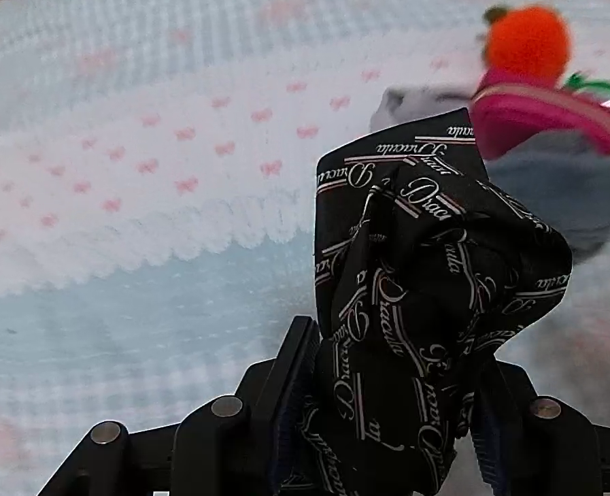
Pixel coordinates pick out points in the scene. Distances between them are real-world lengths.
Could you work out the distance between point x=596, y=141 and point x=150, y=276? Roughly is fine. 0.31 m
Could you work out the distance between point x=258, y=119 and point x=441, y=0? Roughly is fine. 0.25 m
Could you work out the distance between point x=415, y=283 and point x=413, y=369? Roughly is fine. 0.02 m
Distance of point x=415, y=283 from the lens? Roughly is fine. 0.09 m
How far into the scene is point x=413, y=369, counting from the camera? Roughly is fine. 0.09 m
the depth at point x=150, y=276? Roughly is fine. 0.27 m
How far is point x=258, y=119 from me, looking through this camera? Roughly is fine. 0.32 m
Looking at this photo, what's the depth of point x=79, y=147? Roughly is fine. 0.33 m
